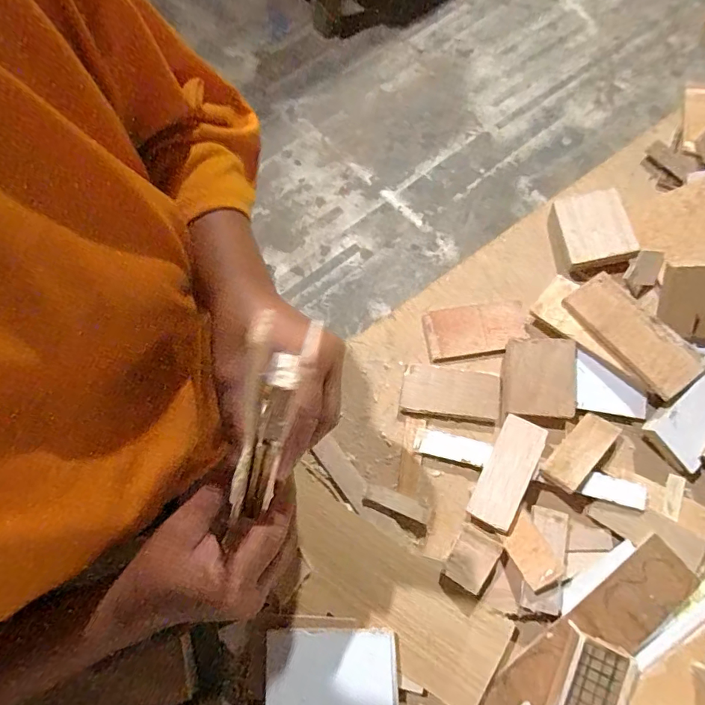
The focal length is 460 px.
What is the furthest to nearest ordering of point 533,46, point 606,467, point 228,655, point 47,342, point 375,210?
point 533,46
point 375,210
point 606,467
point 228,655
point 47,342

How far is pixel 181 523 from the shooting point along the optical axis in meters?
0.294

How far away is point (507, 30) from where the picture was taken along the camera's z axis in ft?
5.513

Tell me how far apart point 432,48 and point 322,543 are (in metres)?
1.869

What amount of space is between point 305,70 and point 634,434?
1826mm

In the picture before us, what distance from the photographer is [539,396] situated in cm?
42.3

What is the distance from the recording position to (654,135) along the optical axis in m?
0.529

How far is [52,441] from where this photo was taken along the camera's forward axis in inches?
9.74

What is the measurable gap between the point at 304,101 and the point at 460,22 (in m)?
0.649

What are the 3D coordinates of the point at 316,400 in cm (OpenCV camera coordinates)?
(-2.1, 2.8, 27.4)

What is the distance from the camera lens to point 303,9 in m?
1.855

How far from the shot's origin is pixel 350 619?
0.378 m

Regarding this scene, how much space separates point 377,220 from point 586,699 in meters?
1.330

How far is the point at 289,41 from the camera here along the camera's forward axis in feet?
5.872

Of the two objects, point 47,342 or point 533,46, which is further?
point 533,46

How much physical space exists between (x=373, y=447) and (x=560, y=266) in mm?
270

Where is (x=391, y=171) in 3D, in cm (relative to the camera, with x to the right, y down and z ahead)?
(13.0, -60.6, 154.4)

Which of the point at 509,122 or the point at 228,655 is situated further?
the point at 509,122

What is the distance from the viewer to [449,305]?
47.4cm

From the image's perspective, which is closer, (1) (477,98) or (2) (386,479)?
(2) (386,479)

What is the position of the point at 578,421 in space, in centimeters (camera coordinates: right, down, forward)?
(21.1, 6.4, 43.0)

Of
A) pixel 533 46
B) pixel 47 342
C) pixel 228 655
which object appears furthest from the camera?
pixel 533 46

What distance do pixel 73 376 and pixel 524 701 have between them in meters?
0.397
